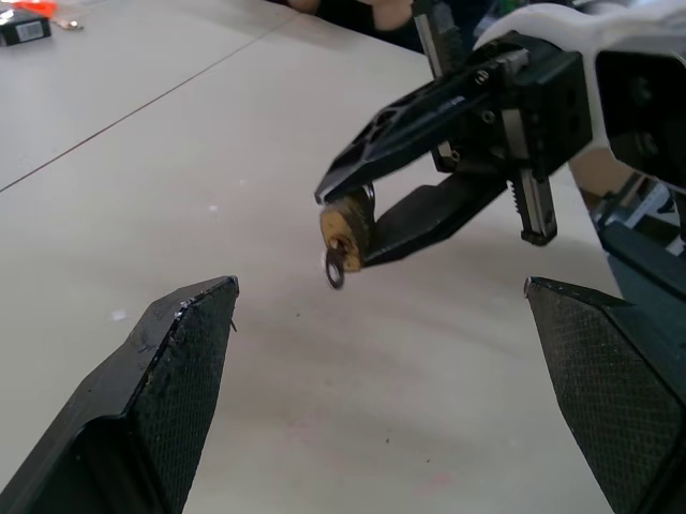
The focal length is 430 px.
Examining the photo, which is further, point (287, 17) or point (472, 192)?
point (287, 17)

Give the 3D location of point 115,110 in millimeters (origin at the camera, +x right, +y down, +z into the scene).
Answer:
(-170, -111, 313)

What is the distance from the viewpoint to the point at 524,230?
6.75 inches

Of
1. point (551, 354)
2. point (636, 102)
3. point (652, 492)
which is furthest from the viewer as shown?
point (636, 102)

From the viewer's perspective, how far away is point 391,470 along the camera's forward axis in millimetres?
166

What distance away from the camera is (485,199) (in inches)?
6.11

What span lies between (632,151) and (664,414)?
116 millimetres

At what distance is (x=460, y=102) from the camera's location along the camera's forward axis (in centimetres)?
13.9

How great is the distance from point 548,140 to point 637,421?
0.353 feet

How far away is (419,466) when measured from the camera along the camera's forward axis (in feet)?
0.558

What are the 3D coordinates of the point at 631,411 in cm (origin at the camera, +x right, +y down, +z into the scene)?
(4.4, 2.4, 6.4)

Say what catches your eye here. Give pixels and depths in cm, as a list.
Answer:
- padlock [345, 232]: 14.0 cm

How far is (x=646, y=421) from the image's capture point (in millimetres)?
61

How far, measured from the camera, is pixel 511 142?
148mm

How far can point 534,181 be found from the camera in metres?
0.153

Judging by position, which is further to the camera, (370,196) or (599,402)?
(370,196)

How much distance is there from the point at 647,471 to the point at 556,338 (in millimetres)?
32

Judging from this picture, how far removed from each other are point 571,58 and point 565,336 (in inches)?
4.04
